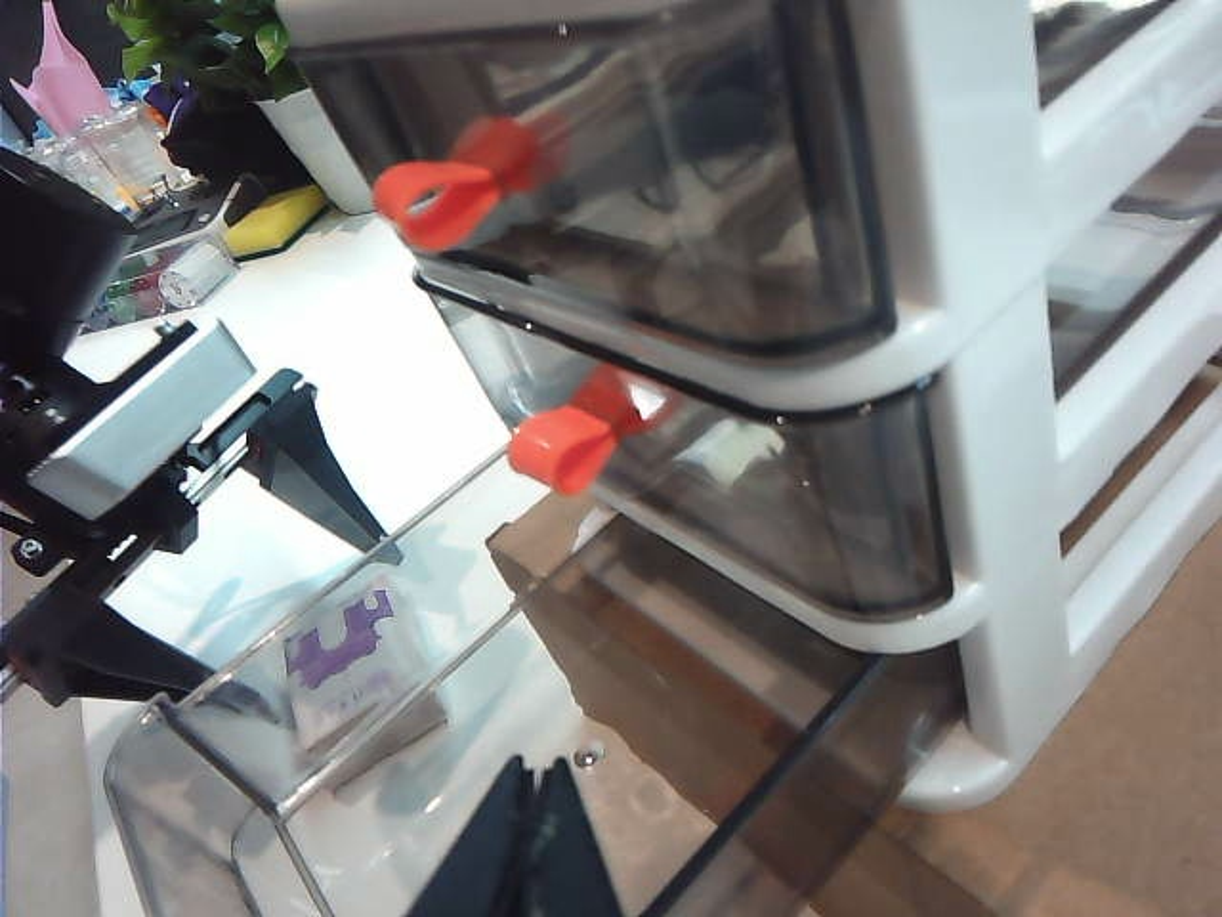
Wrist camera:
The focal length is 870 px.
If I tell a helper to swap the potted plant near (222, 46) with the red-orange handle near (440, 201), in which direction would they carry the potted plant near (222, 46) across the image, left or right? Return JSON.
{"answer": "right"}
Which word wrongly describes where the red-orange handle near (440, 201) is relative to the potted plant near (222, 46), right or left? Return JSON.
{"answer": "left"}
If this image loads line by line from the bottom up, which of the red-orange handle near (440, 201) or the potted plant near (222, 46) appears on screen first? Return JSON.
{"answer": "the red-orange handle"}
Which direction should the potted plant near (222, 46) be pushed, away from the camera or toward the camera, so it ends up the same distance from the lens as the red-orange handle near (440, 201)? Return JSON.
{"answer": "toward the camera"}
